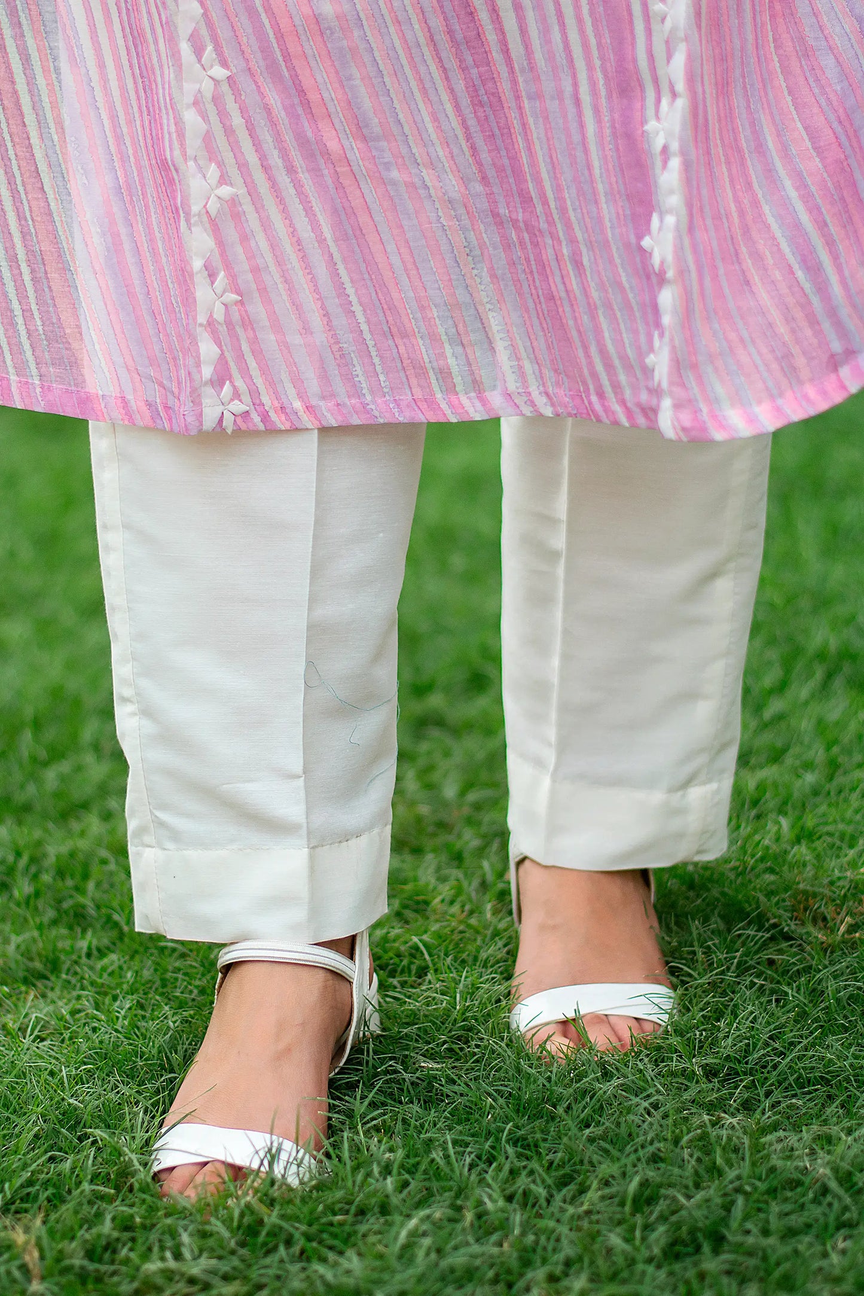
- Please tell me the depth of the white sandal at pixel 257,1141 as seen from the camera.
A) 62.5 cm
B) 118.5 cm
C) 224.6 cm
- B) 118.5 cm
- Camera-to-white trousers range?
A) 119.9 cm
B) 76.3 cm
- A) 119.9 cm
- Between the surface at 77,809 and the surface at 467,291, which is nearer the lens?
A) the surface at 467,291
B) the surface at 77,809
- A) the surface at 467,291
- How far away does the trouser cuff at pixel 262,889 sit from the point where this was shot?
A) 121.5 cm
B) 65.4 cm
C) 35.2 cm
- A) 121.5 cm
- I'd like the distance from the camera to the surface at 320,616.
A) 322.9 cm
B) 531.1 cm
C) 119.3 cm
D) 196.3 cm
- C) 119.3 cm
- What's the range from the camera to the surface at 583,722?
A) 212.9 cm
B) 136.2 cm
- B) 136.2 cm
